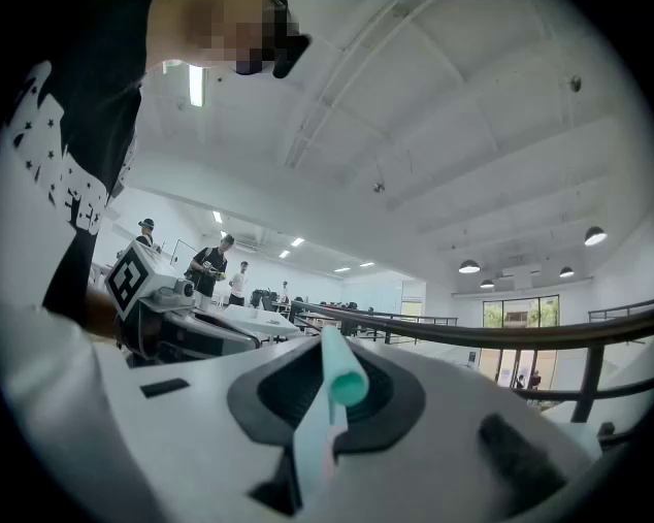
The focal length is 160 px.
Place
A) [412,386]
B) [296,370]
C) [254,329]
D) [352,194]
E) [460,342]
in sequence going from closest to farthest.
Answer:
[412,386]
[296,370]
[460,342]
[254,329]
[352,194]

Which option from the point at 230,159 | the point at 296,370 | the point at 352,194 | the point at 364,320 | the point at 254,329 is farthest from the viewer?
the point at 352,194

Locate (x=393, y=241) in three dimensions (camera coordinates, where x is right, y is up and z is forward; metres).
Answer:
(1.542, 0.456, 3.451)

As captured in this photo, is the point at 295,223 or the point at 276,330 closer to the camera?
the point at 276,330

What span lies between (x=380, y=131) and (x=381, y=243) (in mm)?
2178

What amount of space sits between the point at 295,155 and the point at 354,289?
3.830m

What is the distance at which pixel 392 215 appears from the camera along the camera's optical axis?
3.424 meters

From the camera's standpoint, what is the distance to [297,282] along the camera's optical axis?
14.875 feet

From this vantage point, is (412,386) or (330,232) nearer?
(412,386)

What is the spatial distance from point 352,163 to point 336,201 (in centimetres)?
78.3

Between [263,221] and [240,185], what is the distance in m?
0.745

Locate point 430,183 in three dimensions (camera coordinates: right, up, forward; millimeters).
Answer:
(1867, 1418, 2348)

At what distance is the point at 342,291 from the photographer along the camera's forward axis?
4789 mm

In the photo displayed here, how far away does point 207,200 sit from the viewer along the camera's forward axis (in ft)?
6.808

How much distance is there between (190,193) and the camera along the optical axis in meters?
1.945

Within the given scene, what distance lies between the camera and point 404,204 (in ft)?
10.084

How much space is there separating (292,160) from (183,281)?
9.403 feet

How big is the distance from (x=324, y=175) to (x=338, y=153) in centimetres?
57.2

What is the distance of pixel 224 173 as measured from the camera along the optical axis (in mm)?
2153

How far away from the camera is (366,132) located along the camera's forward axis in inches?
69.77

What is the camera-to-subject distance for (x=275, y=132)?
75.18 inches

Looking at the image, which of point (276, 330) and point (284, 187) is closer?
point (276, 330)

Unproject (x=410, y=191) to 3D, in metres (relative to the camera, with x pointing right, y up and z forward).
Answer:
(1.586, 1.345, 2.644)
